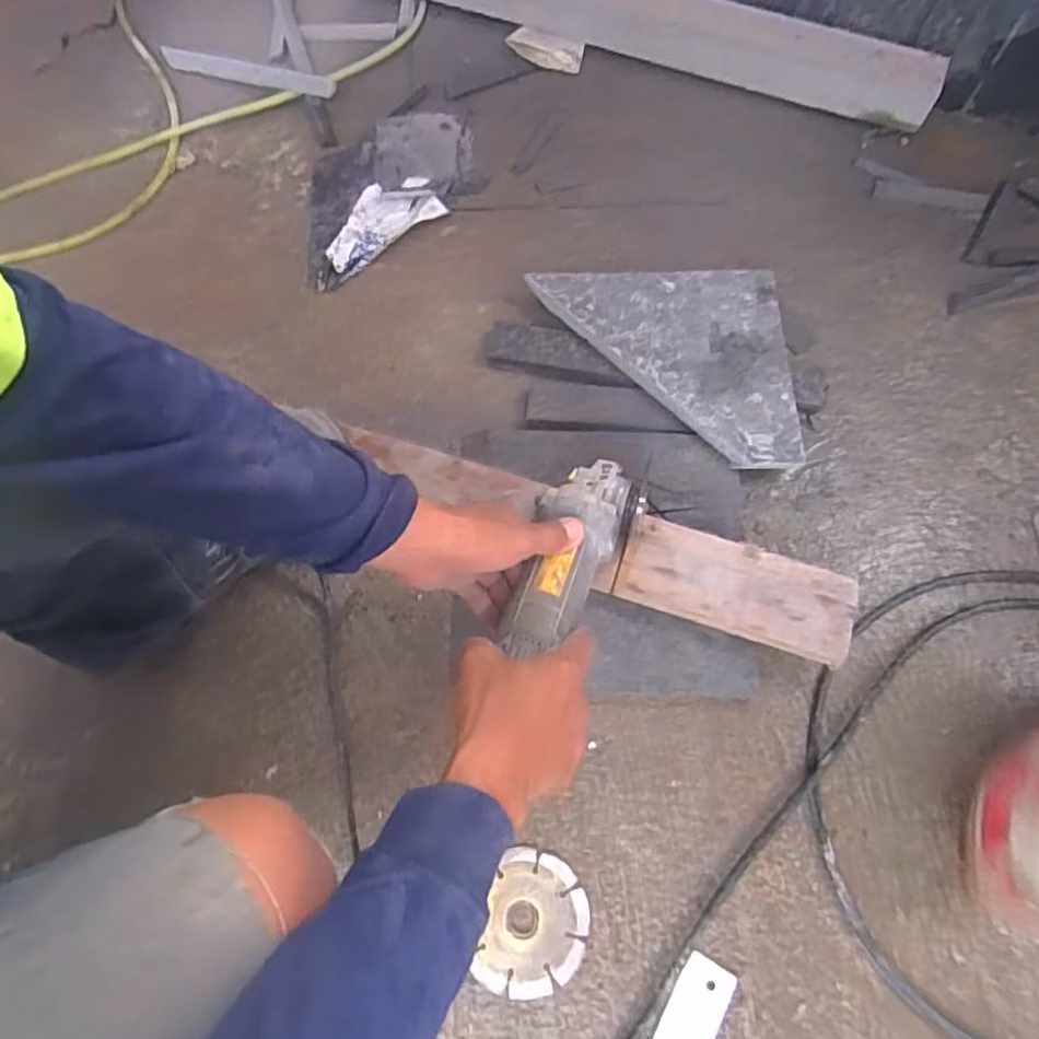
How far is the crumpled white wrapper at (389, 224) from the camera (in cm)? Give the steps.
Endpoints: (324, 254), (429, 185)
Physical span ≈ 14.8 cm
Span in pixels = sqrt((429 - 324)^2 + (254 - 185)^2) = 126 px
Focal length ≈ 680 px
Depth = focal length * physical span / span in pixels = 680 * 14.8 / 126 = 79.9 cm
